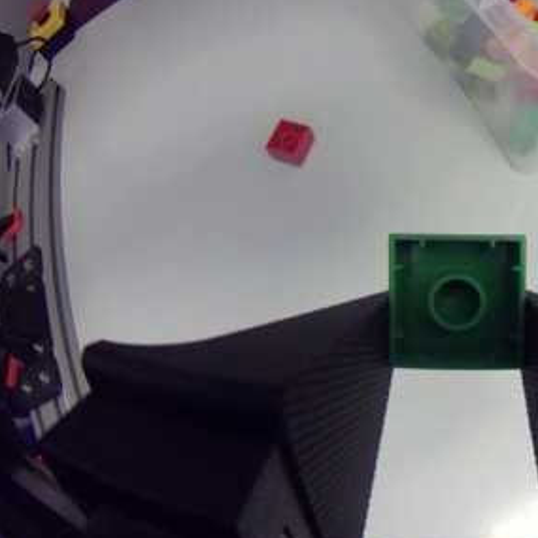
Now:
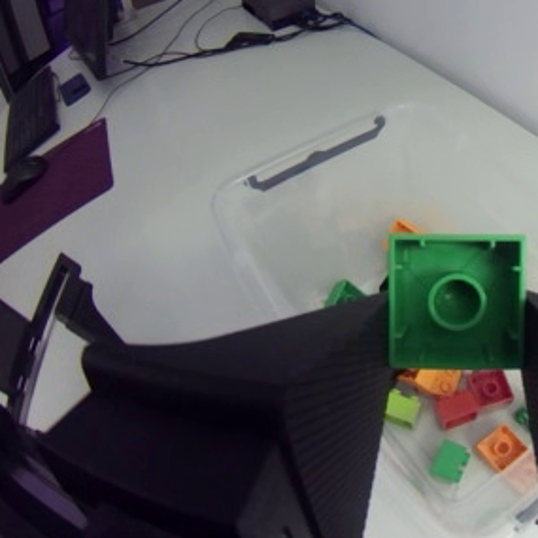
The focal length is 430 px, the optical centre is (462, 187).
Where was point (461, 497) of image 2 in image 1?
[530, 165]
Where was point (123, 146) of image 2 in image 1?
out of view
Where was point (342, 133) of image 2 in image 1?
out of view
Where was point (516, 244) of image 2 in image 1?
on the gripper
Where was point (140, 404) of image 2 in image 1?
on the gripper
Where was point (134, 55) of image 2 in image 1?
out of view
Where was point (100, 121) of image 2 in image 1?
out of view
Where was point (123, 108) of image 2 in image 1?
out of view
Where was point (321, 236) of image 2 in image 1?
out of view
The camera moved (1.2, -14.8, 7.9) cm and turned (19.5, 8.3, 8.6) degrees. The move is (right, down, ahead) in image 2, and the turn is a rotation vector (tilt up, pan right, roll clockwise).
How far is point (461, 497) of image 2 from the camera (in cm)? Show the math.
Match in image 1: (530, 165)
Lens distortion: too large to triangulate
Estimated depth ≈ 27.9 cm
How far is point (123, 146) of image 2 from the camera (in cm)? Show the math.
Match in image 1: out of view, so can't triangulate
Estimated depth ≈ 55.8 cm
